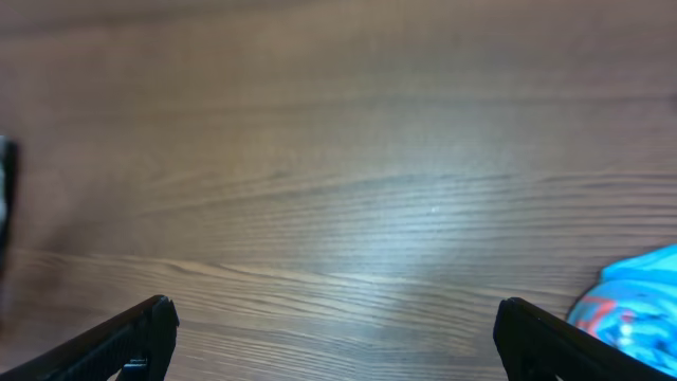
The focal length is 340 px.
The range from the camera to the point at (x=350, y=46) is 45.1cm.
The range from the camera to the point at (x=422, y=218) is 38.8cm.
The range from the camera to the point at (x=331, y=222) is 41.2cm.
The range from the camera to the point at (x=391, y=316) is 37.5cm.
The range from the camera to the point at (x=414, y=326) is 36.8cm.
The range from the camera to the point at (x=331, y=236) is 40.8cm.
